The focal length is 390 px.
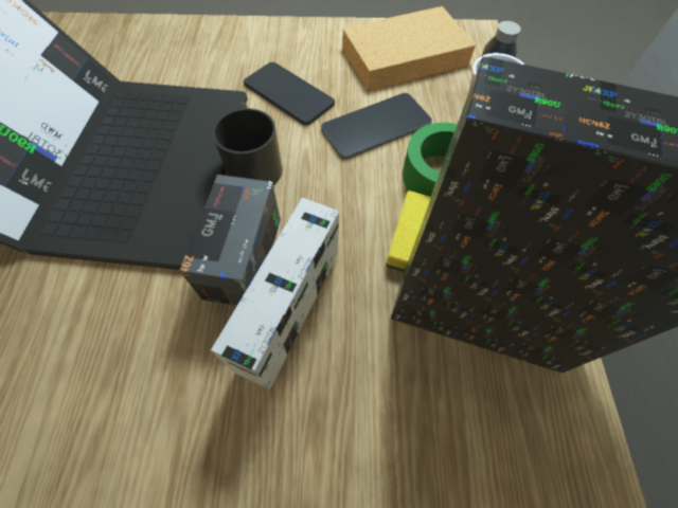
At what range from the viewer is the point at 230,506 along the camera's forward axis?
361mm

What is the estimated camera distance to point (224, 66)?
2.158 ft

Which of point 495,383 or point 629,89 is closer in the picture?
point 629,89

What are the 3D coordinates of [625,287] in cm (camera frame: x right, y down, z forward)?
(19.1, 2.2, 26.1)

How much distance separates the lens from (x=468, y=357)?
0.429 m

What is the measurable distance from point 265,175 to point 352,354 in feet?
0.832

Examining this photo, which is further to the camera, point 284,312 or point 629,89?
point 284,312

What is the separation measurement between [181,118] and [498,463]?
1.962ft

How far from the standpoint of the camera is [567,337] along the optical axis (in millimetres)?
347

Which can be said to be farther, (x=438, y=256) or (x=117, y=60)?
(x=117, y=60)

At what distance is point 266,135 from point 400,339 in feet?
1.057

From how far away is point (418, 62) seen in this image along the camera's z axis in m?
0.621

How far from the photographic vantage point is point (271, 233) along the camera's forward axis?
1.557 ft

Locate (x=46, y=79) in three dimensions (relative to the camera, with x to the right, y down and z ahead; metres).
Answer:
(-0.393, -0.234, 0.525)

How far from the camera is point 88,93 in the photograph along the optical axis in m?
0.573

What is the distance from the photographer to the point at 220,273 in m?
0.388

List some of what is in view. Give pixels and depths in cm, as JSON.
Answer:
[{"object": "box", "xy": [231, 238], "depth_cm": 40.7}]

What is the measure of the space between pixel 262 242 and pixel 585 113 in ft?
1.070
